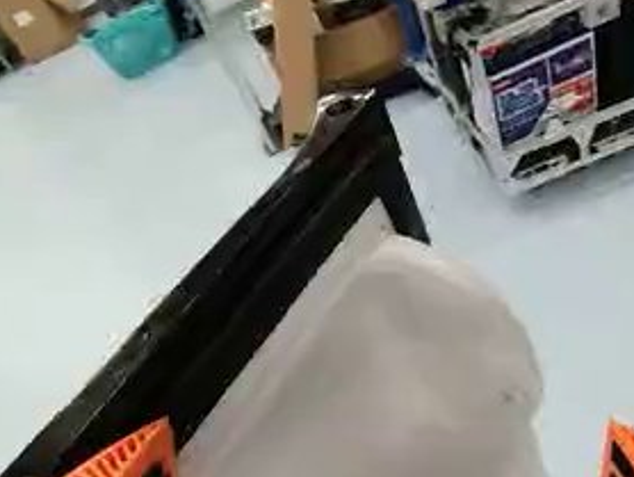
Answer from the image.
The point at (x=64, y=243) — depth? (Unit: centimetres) 242.4cm.
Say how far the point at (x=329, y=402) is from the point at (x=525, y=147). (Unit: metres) 1.263m.
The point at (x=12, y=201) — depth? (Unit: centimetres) 309.4cm.
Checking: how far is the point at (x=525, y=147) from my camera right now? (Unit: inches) 52.4in.
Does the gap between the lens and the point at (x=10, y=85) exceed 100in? Yes.
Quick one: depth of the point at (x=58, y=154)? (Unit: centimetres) 343.0cm.
